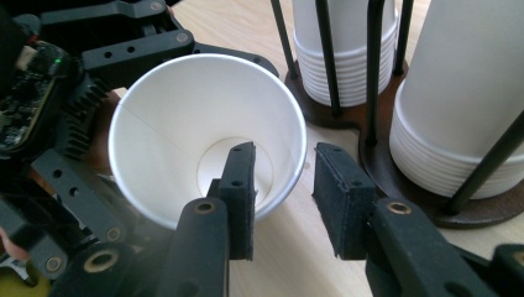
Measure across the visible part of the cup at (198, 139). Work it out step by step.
True size ~ 7.6 cm
Endpoints: (108, 149), (306, 129)
Size in pixels = sqrt((306 - 108)**2 + (149 - 129)**2) = 199 px
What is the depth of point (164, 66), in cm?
11.1
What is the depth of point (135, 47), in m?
0.12
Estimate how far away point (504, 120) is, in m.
0.11
